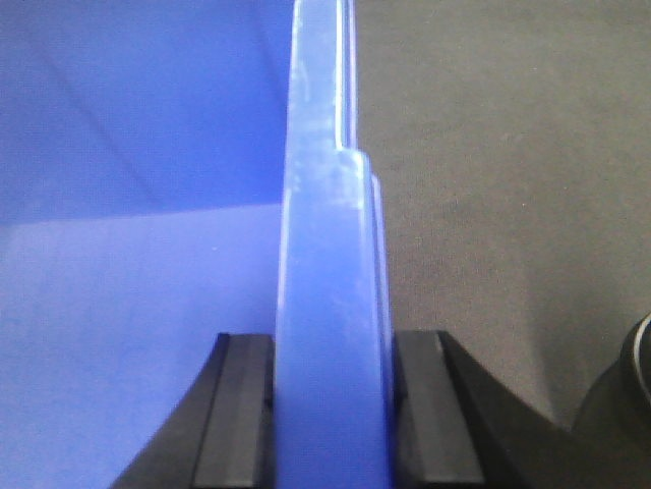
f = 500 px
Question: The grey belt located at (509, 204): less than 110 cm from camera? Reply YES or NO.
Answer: YES

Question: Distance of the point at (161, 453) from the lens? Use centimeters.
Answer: about 7.3 cm

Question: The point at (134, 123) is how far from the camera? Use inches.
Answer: about 10.8 in

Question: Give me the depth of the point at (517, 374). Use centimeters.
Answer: about 46.1 cm

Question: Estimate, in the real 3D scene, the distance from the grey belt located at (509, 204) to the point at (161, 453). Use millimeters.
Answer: about 557 mm

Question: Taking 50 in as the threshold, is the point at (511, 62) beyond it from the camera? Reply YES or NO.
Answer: NO

